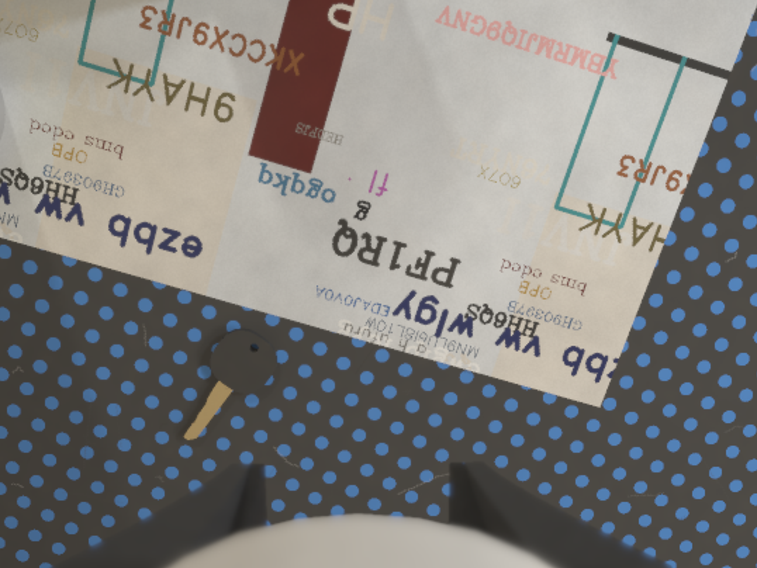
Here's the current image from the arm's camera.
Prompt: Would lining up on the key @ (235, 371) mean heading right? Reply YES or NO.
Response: NO

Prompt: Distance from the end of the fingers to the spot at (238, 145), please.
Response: 20.3 cm

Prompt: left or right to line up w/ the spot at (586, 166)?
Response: right

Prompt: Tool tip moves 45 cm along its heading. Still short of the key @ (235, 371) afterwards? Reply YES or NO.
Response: NO

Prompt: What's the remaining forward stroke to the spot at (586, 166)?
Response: 19.0 cm

